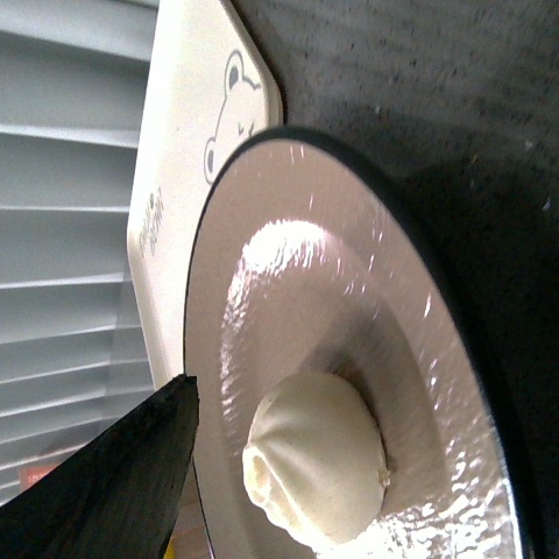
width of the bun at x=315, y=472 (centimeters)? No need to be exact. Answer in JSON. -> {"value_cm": 5}
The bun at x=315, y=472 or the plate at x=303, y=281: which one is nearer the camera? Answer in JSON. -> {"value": "bun"}
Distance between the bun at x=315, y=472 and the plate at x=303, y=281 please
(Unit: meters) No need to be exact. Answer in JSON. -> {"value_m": 0.08}
